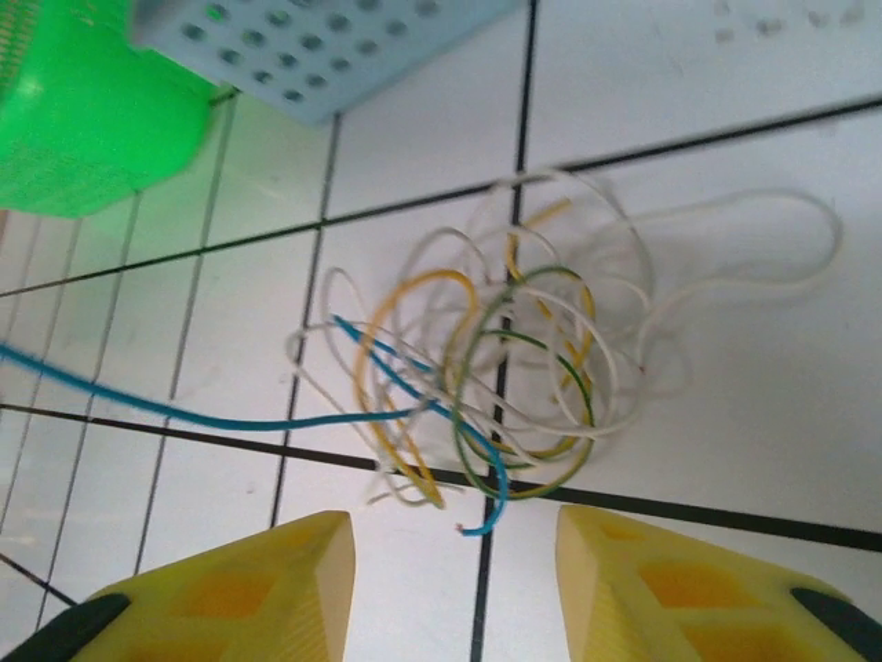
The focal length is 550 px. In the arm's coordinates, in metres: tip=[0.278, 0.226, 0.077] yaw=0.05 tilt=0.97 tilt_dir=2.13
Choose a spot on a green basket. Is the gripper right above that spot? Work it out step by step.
Green basket: pixel (102, 117)
Spot straight below the gripper: (599, 532)
Offset right in the image ≈ -0.207 m
Offset up in the image ≈ 0.201 m
Image right, in the arm's axes = (cos(yaw), sin(yaw)) = (cos(0.05), sin(0.05)) = (0.999, 0.050)
Image up, in the arm's axes = (-sin(yaw), cos(yaw)) = (-0.050, 0.999)
Move = offset right × image right + offset up × image up = -0.207 × (0.999, 0.050) + 0.201 × (-0.050, 0.999) = (-0.217, 0.190) m
Goal = tip + move = (0.278, 0.226) + (-0.217, 0.190) = (0.061, 0.416) m
Length of the move = √((-0.217)² + 0.190²) = 0.288 m
Lined up (within 0.02 m)? 0.288 ≥ 0.02, so no
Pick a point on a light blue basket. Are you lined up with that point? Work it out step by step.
Light blue basket: pixel (308, 55)
Spot straight below the gripper: (599, 532)
Offset right in the image ≈ -0.080 m
Offset up in the image ≈ 0.179 m
Image right, in the arm's axes = (cos(yaw), sin(yaw)) = (cos(0.05), sin(0.05)) = (0.999, 0.050)
Image up, in the arm's axes = (-sin(yaw), cos(yaw)) = (-0.050, 0.999)
Move = offset right × image right + offset up × image up = -0.080 × (0.999, 0.050) + 0.179 × (-0.050, 0.999) = (-0.089, 0.175) m
Goal = tip + move = (0.278, 0.226) + (-0.089, 0.175) = (0.189, 0.401) m
Length of the move = √((-0.089)² + 0.175²) = 0.196 m
Lined up (within 0.02 m)? 0.196 ≥ 0.02, so no
